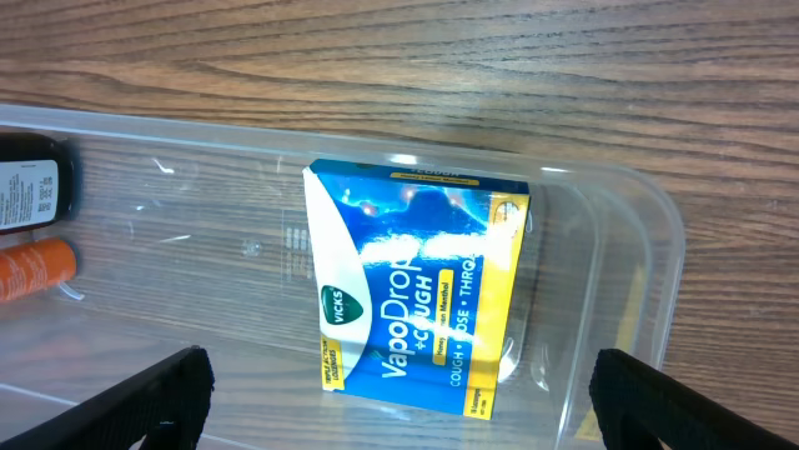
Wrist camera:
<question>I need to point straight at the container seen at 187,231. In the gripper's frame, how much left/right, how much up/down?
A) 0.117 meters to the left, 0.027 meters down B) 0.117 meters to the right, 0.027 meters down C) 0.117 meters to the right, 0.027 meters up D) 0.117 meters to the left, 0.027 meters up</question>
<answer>A)</answer>
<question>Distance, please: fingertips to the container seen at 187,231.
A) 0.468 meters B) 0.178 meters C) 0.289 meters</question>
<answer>B)</answer>
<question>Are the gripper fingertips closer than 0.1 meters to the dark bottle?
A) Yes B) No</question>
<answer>B)</answer>
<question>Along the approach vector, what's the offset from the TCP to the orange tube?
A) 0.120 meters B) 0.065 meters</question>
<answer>A)</answer>
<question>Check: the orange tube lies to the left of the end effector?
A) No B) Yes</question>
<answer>B)</answer>
